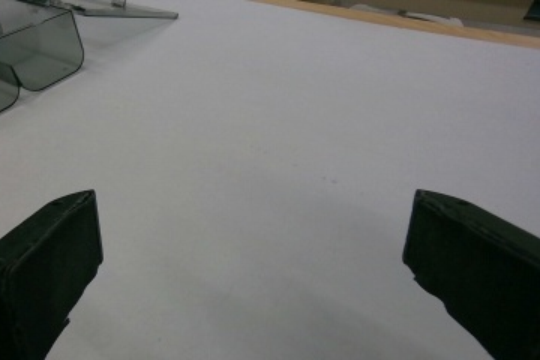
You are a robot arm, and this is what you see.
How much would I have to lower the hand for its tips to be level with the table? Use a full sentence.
To bring its tips level with the table, the hand must descend 4.0 cm.
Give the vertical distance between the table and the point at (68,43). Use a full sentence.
The point at (68,43) is 2.5 cm above the table.
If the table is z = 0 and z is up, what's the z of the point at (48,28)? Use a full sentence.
Measured up from the table, the point at (48,28) is at 4.0 cm.
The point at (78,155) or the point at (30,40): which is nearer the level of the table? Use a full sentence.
Of the point at (78,155) and the point at (30,40), the point at (78,155) is lower.
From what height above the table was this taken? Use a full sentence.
The lens's height over the table is 12.4 cm.
